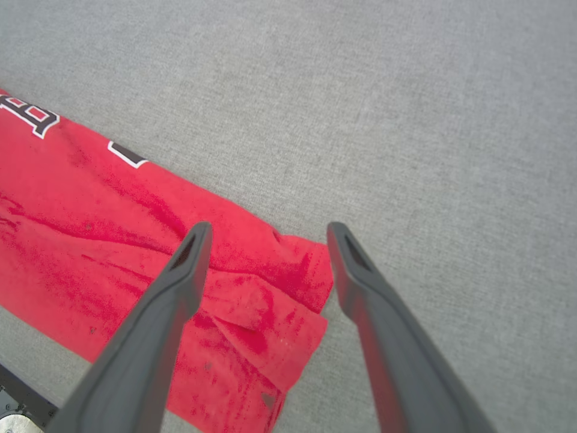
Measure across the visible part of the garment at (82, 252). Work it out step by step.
Physical size ≈ 13.0 cm
Edge pixels: (40, 330), (136, 155)
Apparent size = √((136 − 40)² + (330 − 155)²) = 200 px
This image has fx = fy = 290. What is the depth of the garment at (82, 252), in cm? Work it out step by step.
Distance from the camera = focal length × physical size ÷ apparent size = 290 × 13.0 ÷ 200 = 18.9 cm
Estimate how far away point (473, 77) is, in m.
0.21
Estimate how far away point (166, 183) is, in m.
0.20
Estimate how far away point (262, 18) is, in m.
0.26
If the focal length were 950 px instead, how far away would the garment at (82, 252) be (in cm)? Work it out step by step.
Distance from the camera = focal length × physical size ÷ apparent size = 950 × 13.0 ÷ 200 = 61.8 cm
